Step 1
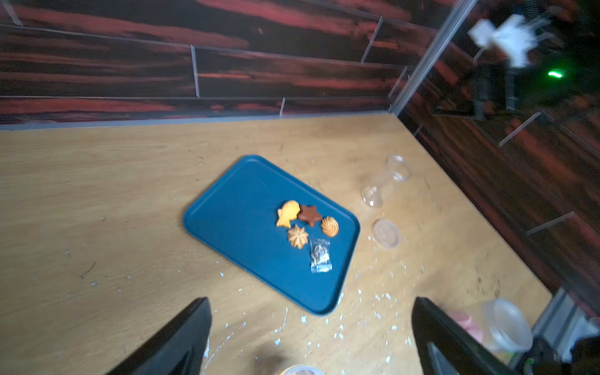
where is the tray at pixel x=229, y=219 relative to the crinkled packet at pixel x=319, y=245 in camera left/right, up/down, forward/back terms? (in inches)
6.8 in left / 1.9 in up / 0.4 in back
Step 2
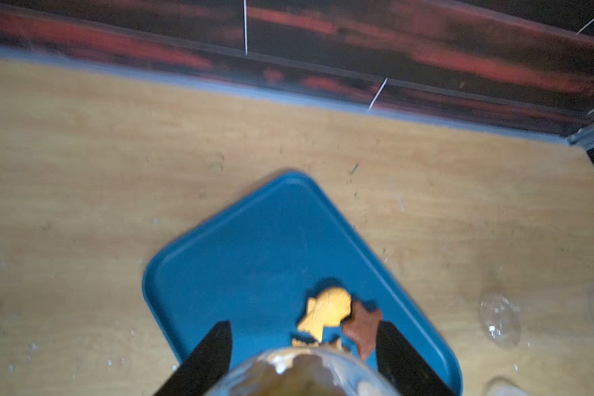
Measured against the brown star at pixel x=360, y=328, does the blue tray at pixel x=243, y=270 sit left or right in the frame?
Left
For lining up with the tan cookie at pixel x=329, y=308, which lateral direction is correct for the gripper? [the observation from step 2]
Right
